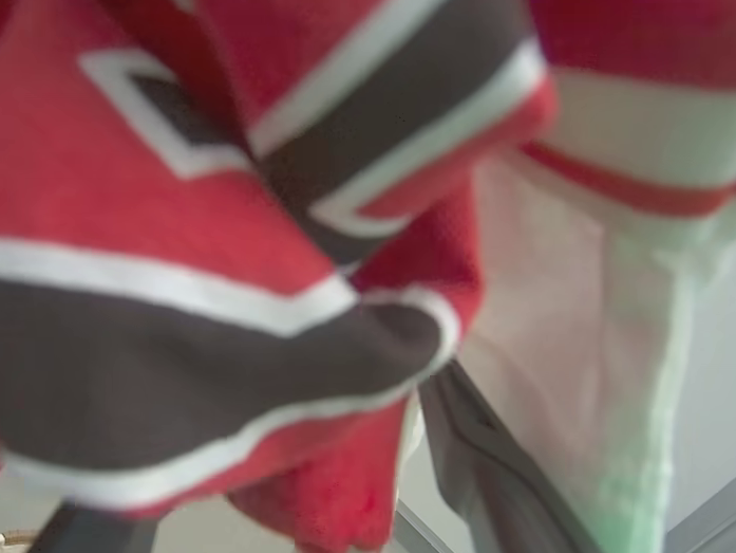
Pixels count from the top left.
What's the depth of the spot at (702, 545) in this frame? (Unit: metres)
It's about 0.671 m away.
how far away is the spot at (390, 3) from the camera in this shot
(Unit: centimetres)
About 4.6 cm.
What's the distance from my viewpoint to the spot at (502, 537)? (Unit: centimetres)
7.1 cm from the camera.
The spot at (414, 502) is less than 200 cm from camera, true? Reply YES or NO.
YES
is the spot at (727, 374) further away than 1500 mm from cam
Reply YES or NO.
NO
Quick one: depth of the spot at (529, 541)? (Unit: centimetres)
Around 6.9 cm.
